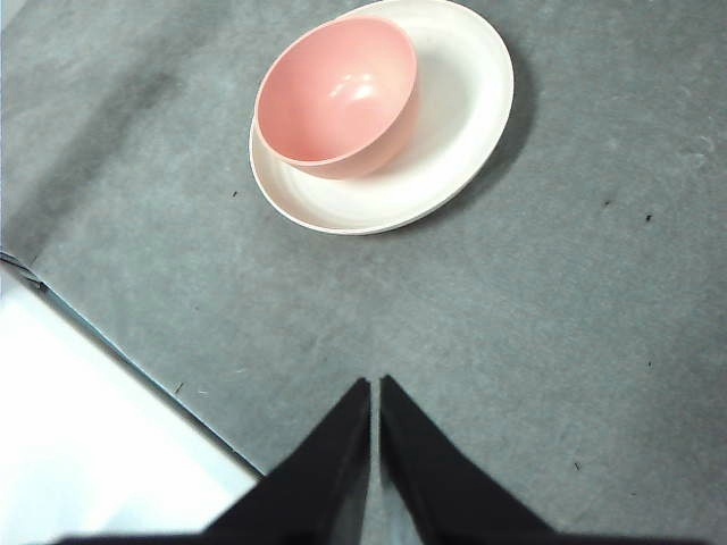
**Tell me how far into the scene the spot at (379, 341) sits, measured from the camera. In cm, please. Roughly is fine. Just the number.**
33

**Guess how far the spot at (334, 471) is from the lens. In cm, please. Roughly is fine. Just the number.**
8

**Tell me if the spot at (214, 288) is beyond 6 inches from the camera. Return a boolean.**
true

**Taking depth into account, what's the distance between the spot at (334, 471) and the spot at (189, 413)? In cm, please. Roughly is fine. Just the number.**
31

